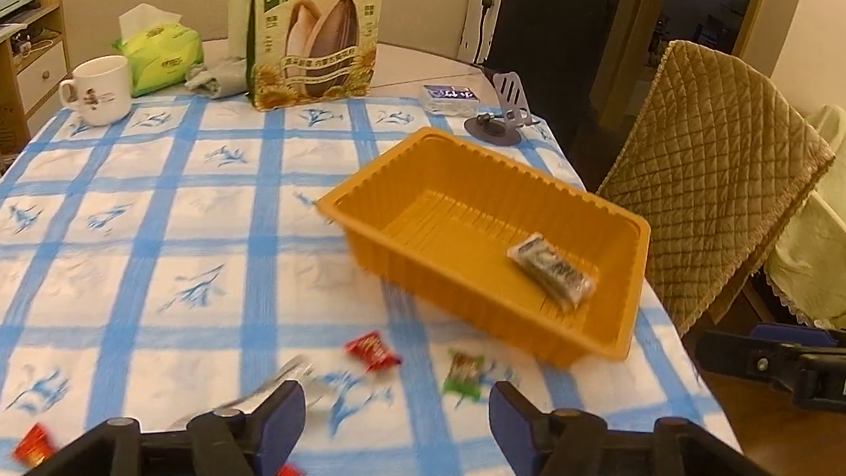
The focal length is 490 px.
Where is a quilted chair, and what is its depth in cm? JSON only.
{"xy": [711, 165], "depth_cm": 78.8}
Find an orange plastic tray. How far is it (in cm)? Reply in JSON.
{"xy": [619, 223], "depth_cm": 47.7}
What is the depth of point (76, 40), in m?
1.140
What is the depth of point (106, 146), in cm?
55.2
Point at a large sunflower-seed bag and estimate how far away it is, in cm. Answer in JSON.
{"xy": [316, 25], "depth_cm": 60.8}
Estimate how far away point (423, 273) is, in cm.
39.7
